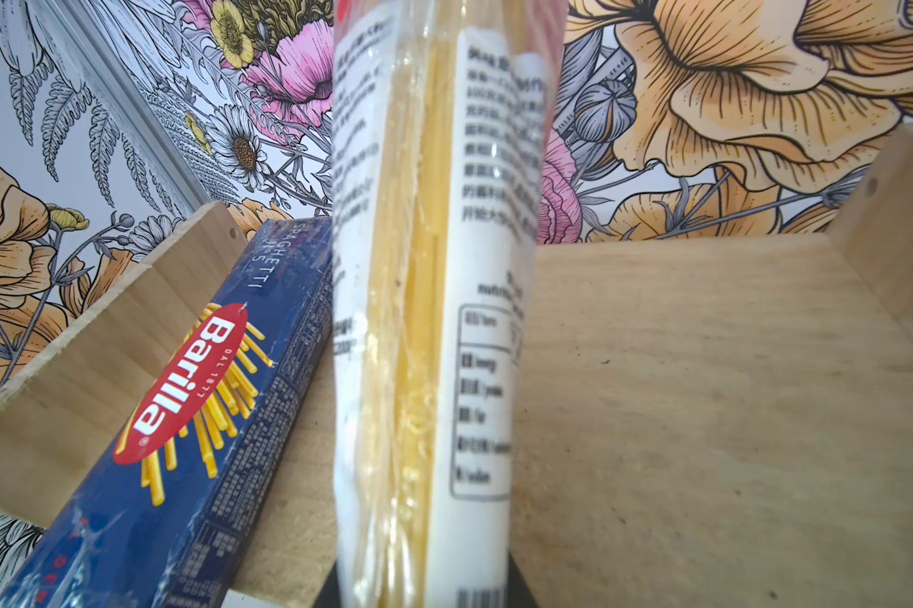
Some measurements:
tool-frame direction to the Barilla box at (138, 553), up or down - Down.
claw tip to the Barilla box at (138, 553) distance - 94 mm.
